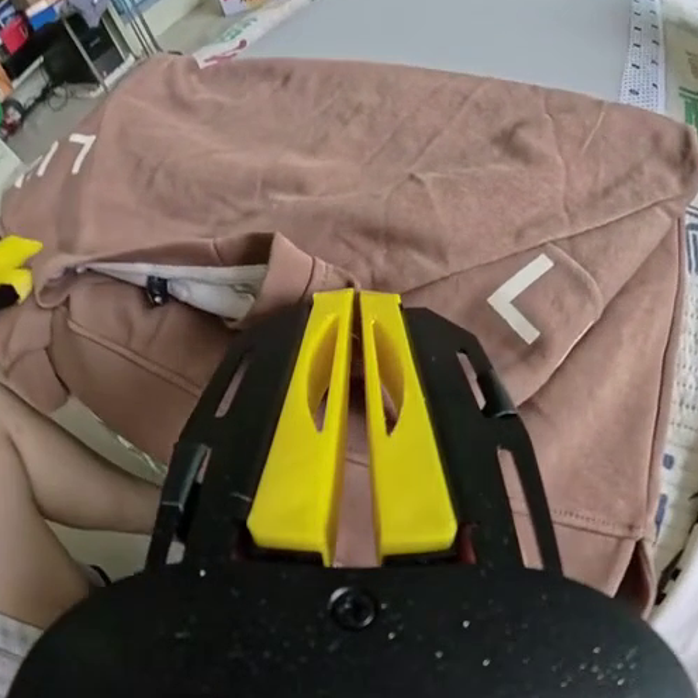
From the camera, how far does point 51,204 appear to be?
1.085 feet

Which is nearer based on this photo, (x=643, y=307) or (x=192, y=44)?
(x=643, y=307)

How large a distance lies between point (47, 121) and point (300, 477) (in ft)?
8.435

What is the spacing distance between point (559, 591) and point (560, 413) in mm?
196

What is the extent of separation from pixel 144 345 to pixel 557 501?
11.62 inches

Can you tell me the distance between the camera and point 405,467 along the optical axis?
7.1 centimetres

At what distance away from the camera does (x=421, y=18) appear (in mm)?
393

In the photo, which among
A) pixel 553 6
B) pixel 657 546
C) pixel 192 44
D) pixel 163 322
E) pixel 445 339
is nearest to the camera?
pixel 445 339

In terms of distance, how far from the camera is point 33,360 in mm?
301

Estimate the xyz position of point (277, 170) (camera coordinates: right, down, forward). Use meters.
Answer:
(-0.063, -0.154, 0.317)

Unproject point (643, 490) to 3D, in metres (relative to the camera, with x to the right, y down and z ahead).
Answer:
(0.179, 0.092, 0.195)

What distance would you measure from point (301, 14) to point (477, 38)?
0.898 ft

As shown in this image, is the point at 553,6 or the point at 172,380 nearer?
the point at 172,380

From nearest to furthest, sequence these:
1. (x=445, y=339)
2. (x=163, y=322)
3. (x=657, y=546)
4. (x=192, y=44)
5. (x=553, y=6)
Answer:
1. (x=445, y=339)
2. (x=657, y=546)
3. (x=163, y=322)
4. (x=553, y=6)
5. (x=192, y=44)

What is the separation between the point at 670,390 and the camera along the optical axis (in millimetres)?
214

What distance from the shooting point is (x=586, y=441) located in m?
0.211

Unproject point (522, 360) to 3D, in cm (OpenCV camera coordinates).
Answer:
(10.3, 0.9, 22.2)

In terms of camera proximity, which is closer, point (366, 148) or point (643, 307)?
point (643, 307)

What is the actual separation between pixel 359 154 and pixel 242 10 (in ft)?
6.905

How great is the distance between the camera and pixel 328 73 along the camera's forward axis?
36.8cm

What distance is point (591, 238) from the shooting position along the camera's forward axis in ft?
0.799

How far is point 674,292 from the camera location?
232 millimetres

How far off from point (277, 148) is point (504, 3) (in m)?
0.412
